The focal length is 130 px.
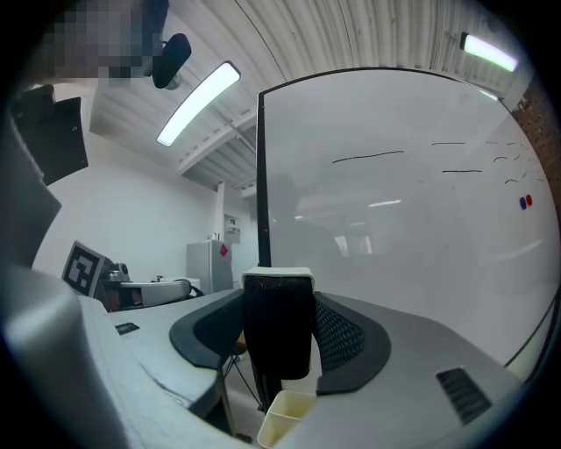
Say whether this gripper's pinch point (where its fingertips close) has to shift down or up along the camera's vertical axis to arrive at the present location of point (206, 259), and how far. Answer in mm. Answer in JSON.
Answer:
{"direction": "down", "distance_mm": 513}

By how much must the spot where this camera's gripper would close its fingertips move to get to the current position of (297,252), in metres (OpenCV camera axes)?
(0.031, -0.011, 0.086)

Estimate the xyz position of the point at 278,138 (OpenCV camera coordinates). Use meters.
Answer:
(-0.006, -0.185, 0.259)

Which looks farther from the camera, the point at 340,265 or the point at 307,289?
the point at 340,265

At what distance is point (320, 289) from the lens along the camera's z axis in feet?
0.55

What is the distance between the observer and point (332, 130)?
218mm

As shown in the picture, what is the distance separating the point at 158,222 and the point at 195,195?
979mm

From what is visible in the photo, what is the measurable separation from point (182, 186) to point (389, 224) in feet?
10.17

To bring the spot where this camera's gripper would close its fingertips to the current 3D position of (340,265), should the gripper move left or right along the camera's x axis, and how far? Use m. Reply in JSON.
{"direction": "right", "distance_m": 0.088}

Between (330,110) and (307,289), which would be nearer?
(307,289)

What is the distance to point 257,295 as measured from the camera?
0.09 meters

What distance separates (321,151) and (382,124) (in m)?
0.14

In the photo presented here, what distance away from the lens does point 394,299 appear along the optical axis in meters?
0.13

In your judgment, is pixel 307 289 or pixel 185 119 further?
pixel 185 119

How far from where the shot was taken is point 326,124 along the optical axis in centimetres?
22.6

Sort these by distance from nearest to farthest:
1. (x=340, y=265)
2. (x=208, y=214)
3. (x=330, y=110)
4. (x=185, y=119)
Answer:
(x=340, y=265) → (x=330, y=110) → (x=185, y=119) → (x=208, y=214)

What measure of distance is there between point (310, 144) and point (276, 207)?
5.48 inches

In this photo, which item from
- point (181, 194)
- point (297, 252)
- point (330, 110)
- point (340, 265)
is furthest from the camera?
point (181, 194)

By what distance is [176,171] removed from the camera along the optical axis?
7.106 ft

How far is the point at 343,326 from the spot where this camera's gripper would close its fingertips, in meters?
0.06

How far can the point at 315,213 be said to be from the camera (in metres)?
0.20

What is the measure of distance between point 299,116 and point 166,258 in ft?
8.73

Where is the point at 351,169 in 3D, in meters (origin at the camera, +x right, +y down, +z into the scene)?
(0.112, -0.087, 0.191)

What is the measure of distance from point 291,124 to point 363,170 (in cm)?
18.8

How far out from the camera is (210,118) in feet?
4.85

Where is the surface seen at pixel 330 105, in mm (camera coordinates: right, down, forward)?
(112, -271, 236)

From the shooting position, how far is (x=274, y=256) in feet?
0.66
